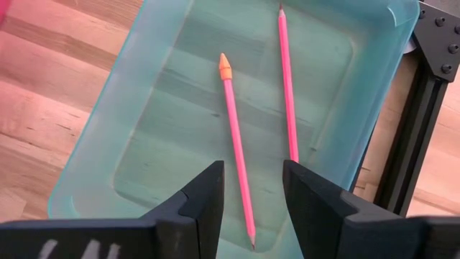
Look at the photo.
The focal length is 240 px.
Measured at the fingertips, my distance to the salmon-pink pencil at [224, 65] is 0.144 meters.
From the end effector fingertips to the shallow teal-green plastic bin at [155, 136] it is 0.146 meters.
Along where the gripper points, the separation between its tips and the pink pencil at [282, 19] is 0.162 meters.
Relative to the jaws, the side-to-side position of the pink pencil at [282, 19] is 0.037 meters right.
Judging by the wrist camera, the tool tip reaches alignment with the pink pencil at [282, 19] by moving up.
